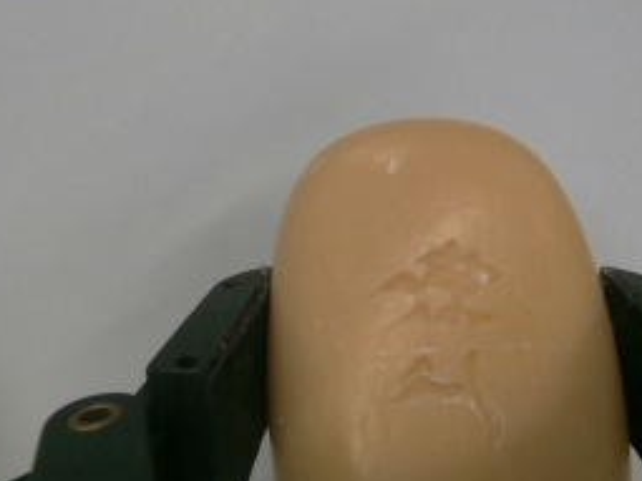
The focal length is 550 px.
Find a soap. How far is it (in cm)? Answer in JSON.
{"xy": [449, 429], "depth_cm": 7.2}
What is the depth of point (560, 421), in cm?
7.5
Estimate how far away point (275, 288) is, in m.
0.089
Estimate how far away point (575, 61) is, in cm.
18.8
